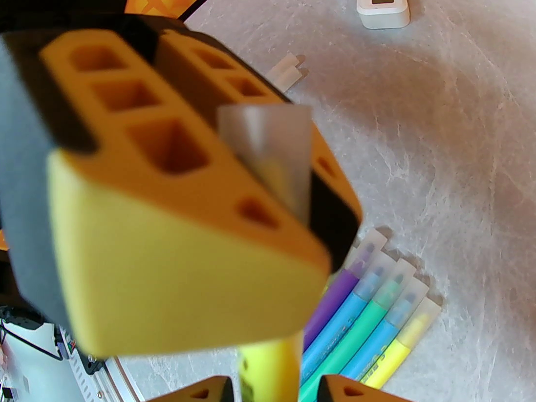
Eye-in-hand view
Operator: Which lateral side of the yellow pen @ (427,310), as seen in the photo, are the fingertips on?
Robot: left
Operator: Would the green pen @ (367,322) be to the right of the fingers in this picture? Answer yes or no.
Robot: yes
